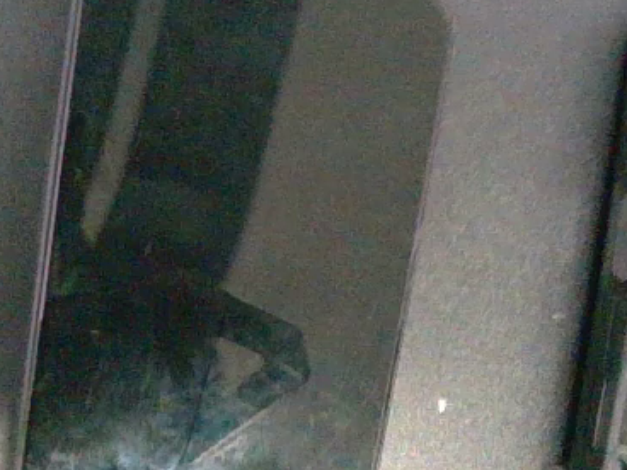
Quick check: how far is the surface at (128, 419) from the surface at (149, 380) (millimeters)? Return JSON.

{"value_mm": 8}

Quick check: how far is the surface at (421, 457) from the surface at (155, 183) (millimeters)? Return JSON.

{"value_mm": 86}

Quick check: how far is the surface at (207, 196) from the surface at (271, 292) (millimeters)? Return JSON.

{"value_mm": 22}

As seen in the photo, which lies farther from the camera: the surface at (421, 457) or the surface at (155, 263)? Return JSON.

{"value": "surface at (421, 457)"}

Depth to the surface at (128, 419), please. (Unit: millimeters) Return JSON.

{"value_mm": 115}

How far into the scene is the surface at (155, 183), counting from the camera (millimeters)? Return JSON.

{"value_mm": 115}

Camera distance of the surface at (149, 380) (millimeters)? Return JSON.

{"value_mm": 116}

